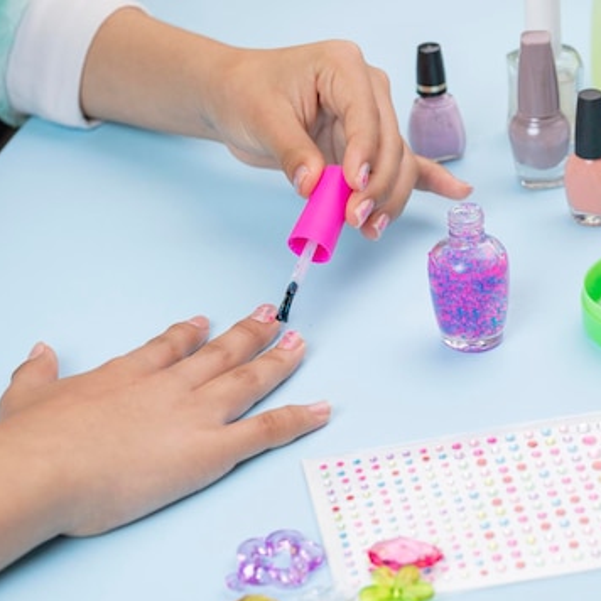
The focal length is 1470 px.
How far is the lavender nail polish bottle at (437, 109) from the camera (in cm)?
108.3
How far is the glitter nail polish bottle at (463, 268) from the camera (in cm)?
89.5
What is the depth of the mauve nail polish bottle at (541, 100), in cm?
102.9
